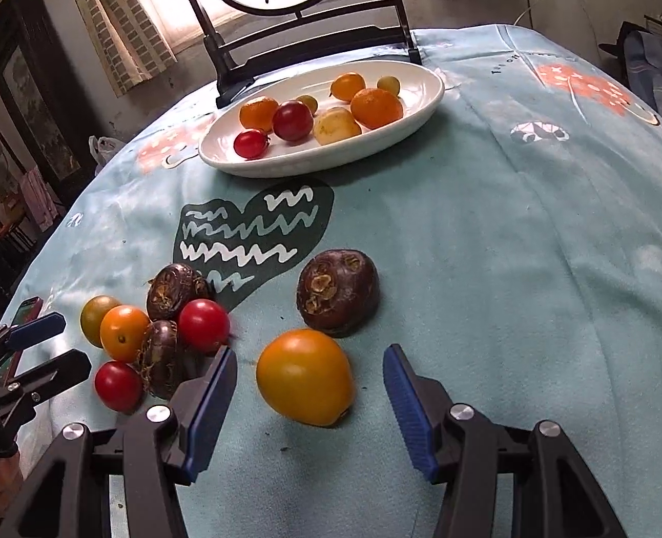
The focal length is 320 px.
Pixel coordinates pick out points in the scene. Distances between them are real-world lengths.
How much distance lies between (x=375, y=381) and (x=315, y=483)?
0.052 metres

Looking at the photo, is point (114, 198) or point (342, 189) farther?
point (114, 198)

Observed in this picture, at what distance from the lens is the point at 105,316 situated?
16.2cm

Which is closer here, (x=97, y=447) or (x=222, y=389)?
(x=97, y=447)

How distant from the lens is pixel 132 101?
116.0cm

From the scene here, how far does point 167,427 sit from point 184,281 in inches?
4.97

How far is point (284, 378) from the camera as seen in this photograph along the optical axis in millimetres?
113

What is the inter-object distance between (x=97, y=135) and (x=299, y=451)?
1843 mm

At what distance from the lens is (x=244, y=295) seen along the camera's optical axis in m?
0.186

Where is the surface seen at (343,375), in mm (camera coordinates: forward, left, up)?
(115, -5, -40)

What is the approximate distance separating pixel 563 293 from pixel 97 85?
1859 millimetres

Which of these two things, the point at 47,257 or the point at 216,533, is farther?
the point at 47,257

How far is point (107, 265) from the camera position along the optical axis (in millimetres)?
265

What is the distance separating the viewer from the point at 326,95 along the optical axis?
0.352 metres

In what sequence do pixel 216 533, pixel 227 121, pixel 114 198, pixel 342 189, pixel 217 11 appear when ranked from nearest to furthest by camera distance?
pixel 216 533 < pixel 342 189 < pixel 227 121 < pixel 114 198 < pixel 217 11

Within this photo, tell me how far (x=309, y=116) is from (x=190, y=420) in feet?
0.885

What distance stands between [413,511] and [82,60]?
6.243ft

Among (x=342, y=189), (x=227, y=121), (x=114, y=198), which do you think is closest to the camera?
(x=342, y=189)

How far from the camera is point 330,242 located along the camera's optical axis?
19.5 cm

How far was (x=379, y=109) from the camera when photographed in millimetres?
226

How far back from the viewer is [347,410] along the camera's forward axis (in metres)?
0.126

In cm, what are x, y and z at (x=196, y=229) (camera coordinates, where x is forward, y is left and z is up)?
(23.5, 10.7, 3.2)

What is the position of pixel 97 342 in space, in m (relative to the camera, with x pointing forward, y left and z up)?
(0.172, 0.163, -0.052)
